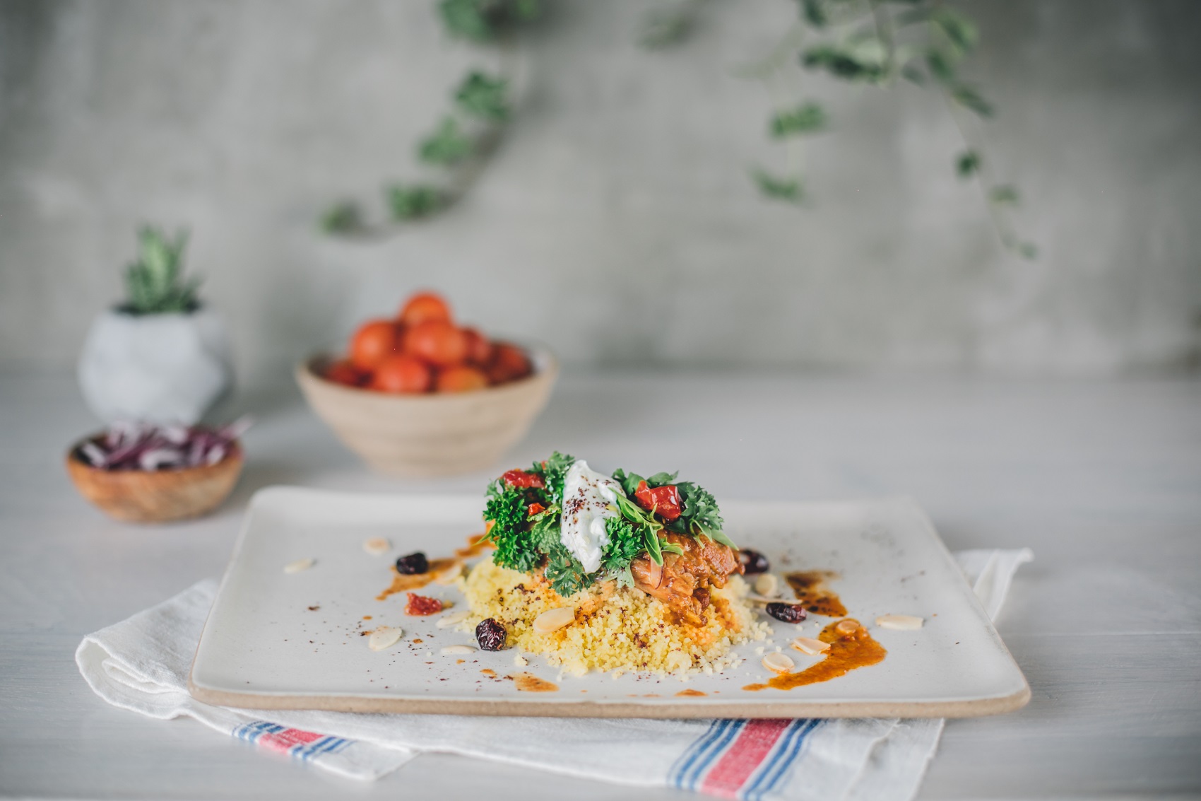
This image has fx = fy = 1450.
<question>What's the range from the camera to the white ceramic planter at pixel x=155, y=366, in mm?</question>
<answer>792 millimeters</answer>
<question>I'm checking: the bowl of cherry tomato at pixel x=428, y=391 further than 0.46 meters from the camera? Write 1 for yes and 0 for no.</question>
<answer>1</answer>
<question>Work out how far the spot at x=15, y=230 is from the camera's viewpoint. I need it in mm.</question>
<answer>906 millimeters</answer>
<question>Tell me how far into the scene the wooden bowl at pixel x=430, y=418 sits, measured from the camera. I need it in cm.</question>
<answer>71.7 centimeters</answer>
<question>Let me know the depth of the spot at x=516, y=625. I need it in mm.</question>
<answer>567 millimeters</answer>
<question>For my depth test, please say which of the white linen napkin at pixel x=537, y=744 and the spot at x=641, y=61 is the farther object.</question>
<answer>the spot at x=641, y=61</answer>
